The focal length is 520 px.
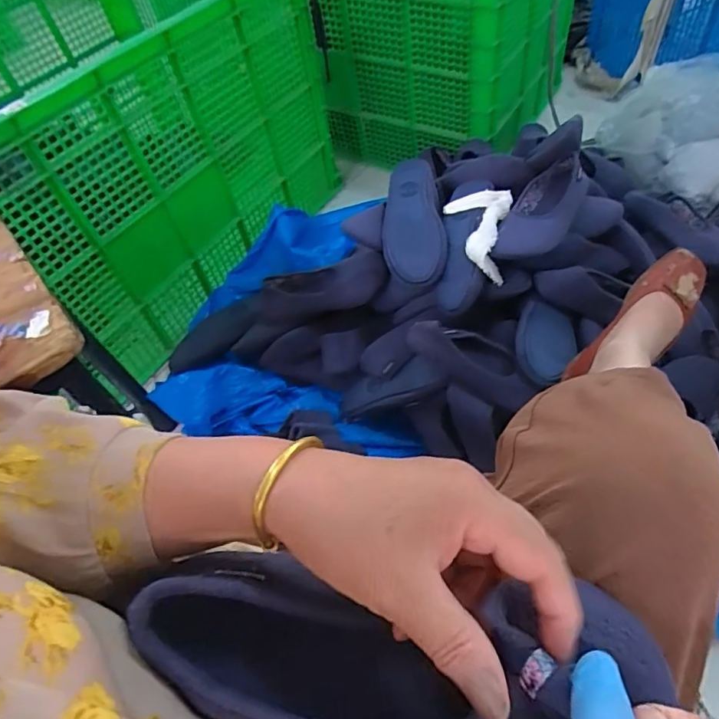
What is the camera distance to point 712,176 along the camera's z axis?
105.8 cm

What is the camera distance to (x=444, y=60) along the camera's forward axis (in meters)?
1.169

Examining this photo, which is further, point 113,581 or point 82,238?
point 82,238

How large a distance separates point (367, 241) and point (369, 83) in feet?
2.100

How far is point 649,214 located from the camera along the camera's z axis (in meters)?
0.946

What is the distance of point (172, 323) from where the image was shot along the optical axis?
1.193 metres

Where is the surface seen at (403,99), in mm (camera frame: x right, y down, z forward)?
(117, -662, 1309)

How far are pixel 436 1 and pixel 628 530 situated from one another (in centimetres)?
115.6

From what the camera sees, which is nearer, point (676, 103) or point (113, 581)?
point (113, 581)

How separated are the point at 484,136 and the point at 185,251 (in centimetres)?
73.6

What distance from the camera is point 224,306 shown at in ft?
3.839

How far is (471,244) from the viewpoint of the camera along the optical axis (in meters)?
0.767

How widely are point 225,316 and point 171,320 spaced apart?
133 mm

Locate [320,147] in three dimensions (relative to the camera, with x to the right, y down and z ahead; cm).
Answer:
(-9.1, -53.7, 132.9)

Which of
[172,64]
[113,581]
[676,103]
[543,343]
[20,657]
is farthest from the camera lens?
[676,103]

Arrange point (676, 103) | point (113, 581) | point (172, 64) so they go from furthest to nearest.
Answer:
1. point (676, 103)
2. point (172, 64)
3. point (113, 581)

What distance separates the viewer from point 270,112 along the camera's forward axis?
116.0cm

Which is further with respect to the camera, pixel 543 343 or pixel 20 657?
pixel 543 343

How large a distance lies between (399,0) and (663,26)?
84.2 centimetres

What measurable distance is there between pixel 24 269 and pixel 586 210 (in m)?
0.786

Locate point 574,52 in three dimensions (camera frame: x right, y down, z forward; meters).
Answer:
(0.728, -1.036, 1.670)

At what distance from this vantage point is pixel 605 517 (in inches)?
10.01

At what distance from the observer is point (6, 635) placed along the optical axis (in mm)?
186
